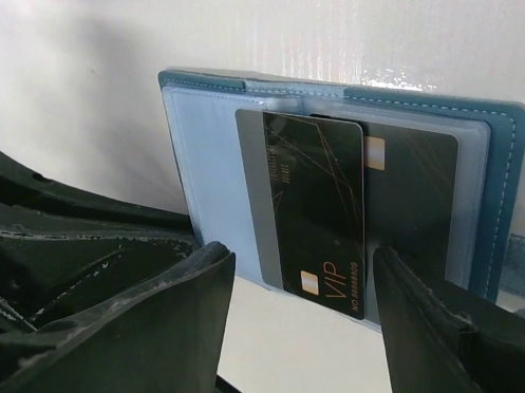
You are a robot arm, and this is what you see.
Operator: How much reach is still needed along the approach axis to get level with the black VIP credit card at (x=319, y=214)? No need to be exact.
Robot: 13 millimeters
Operator: What's the sideways correction so the jaws line up with the black VIP credit card at (x=319, y=214)? No need to be exact.
Robot: right: 6 millimeters
